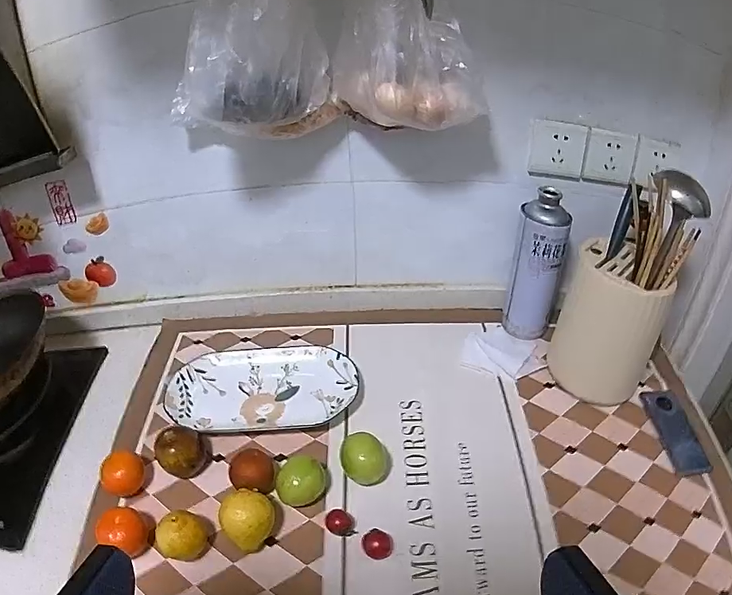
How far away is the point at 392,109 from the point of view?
1.765ft

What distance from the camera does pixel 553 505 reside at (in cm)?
51.4

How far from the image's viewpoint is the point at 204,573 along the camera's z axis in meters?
0.447

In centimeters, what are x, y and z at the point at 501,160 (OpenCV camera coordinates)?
(19.7, -20.7, 68.6)

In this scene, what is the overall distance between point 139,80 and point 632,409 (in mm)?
838

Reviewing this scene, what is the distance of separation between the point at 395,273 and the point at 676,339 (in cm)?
50.9

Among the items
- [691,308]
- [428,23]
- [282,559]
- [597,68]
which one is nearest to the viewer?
[282,559]

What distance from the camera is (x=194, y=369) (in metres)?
0.689

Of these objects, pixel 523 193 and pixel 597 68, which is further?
pixel 523 193

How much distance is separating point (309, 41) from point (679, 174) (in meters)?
0.481

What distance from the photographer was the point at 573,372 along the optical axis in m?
0.648

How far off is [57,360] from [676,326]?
1.092m

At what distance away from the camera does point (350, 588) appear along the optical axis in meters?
0.438

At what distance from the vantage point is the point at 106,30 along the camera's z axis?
53.3 cm

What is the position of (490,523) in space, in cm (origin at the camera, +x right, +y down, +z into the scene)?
(14.5, 24.8, 49.8)

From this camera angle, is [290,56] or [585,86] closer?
[290,56]

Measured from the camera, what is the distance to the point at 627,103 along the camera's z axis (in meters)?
0.617

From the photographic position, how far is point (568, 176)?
2.263 ft

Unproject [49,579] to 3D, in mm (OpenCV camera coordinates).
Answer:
(-380, 314, 421)

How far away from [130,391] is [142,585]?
12.96 inches

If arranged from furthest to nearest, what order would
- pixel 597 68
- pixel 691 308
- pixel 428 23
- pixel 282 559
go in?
pixel 691 308
pixel 597 68
pixel 428 23
pixel 282 559

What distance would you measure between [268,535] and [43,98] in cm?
68.6

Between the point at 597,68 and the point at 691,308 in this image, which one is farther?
the point at 691,308
